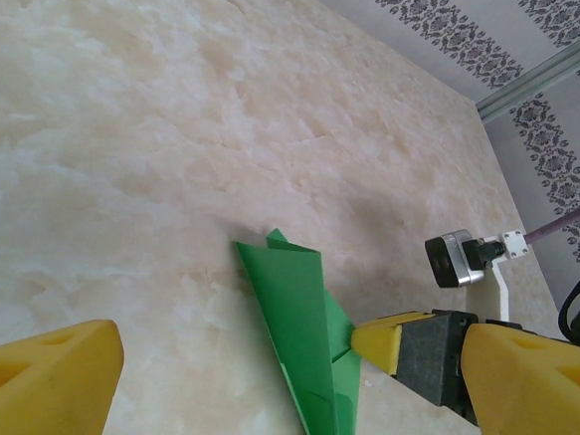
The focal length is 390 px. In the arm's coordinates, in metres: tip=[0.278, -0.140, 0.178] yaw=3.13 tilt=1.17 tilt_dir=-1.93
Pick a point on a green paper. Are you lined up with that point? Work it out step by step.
Green paper: at (309, 327)
Going straight down, the gripper lands at: (90, 403)
Offset right in the image ~ 0.100 m
Offset up in the image ~ 0.045 m
Image right, in the arm's axes = (cos(yaw), sin(yaw)) = (cos(3.13), sin(3.13)) = (-1.000, 0.012)
Image up, in the arm's axes = (-sin(yaw), cos(yaw)) = (-0.012, -1.000)
Move = offset right * image right + offset up * image up = 0.100 * (-1.000, 0.012) + 0.045 * (-0.012, -1.000) = (-0.101, -0.044) m
New position = tip + move = (0.278, -0.140) + (-0.101, -0.044) = (0.177, -0.184) m
Distance to move = sqrt((-0.101)**2 + (-0.044)**2) = 0.110 m
Lined up (within 0.02 m)? 0.110 >= 0.02, so no
